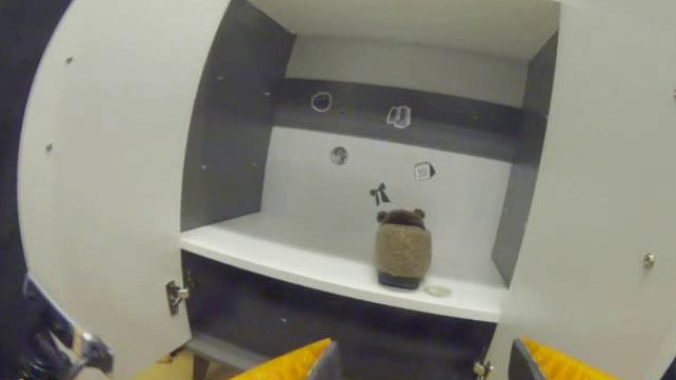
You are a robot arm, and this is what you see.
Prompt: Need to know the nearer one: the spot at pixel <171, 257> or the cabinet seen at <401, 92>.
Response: spot at pixel <171, 257>

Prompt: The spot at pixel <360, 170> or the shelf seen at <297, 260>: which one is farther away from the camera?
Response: spot at pixel <360, 170>

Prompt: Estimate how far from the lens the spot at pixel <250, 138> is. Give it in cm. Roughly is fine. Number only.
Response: 66

